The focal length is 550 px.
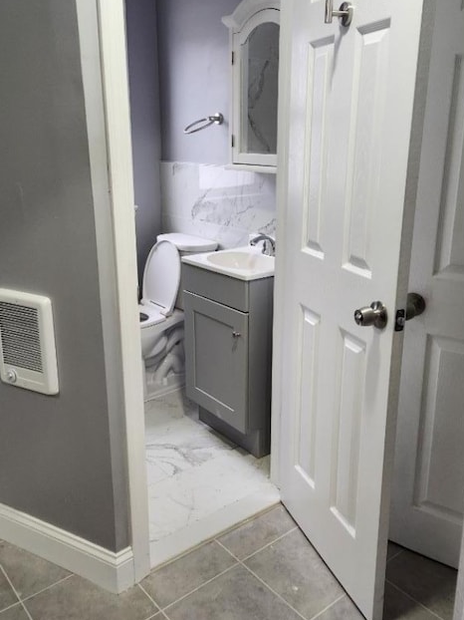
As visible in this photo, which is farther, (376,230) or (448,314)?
(448,314)

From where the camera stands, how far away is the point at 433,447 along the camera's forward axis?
1686 millimetres

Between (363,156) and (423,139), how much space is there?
30cm

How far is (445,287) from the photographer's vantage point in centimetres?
155

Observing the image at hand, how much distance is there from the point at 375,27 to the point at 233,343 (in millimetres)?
1336

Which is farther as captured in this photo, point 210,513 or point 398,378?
point 210,513

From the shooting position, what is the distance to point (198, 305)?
243cm

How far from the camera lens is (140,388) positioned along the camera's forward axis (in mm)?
1569

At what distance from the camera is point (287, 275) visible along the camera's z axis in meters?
1.85

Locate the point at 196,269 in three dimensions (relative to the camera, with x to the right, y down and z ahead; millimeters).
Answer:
(-153, -177, 2381)

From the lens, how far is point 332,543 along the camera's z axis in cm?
169

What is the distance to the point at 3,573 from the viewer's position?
5.81 ft

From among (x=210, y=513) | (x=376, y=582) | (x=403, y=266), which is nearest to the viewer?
(x=403, y=266)

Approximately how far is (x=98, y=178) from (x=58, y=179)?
123 millimetres

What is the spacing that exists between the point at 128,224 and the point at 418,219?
0.82 metres

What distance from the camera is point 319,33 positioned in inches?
58.4

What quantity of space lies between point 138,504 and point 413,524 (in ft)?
2.89

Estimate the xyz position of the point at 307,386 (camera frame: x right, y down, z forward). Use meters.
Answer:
(0.24, 0.24, 1.77)

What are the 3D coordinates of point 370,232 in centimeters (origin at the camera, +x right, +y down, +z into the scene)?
(34, -19, 134)

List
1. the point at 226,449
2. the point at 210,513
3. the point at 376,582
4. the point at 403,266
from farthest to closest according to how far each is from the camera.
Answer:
the point at 226,449 → the point at 210,513 → the point at 376,582 → the point at 403,266

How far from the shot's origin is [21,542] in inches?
73.5

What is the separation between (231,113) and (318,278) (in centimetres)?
133
